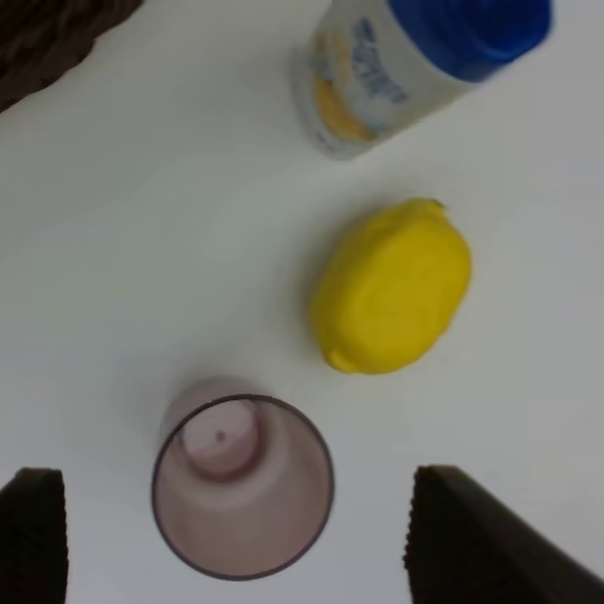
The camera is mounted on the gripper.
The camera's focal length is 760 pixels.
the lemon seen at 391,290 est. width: 6.0 centimetres.
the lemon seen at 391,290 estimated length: 8.5 centimetres.
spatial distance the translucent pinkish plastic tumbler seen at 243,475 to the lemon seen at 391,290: 12.4 centimetres.
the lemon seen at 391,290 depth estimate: 32.6 centimetres.
